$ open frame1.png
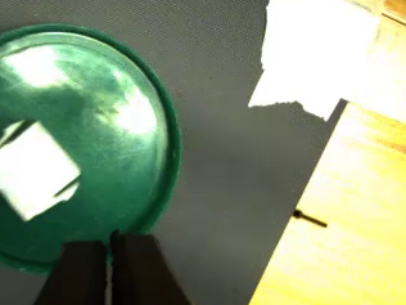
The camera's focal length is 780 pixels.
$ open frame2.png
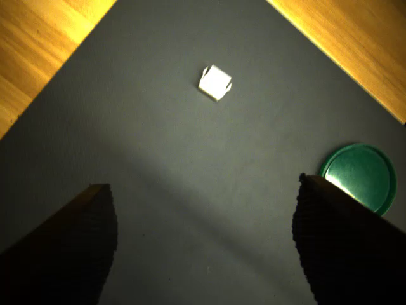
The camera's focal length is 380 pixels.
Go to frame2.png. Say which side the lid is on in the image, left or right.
Right
